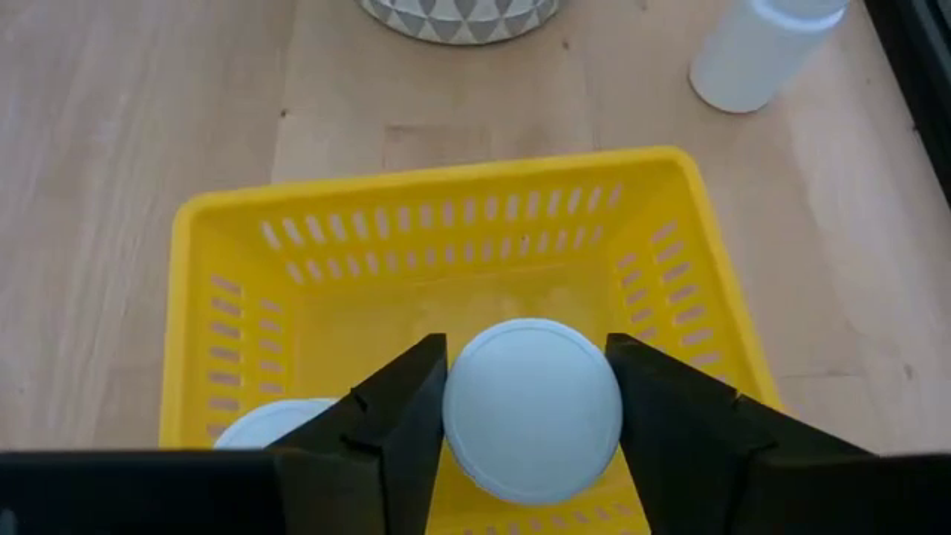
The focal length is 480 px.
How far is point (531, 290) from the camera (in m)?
0.193
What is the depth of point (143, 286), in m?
0.183
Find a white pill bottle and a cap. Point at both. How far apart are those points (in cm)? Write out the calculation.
White pill bottle: pixel (532, 409), depth ≈ 9.4 cm
Cap: pixel (491, 424), depth ≈ 9.4 cm
Gap in the image plane ≈ 0.9 cm
Depth gap = 9.4 - 9.4 = 0.0 cm
Distance = √(gap in the image plane² + depth gap²) = √(0.9² + 0.0²) = 0.9 cm
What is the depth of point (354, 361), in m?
0.177
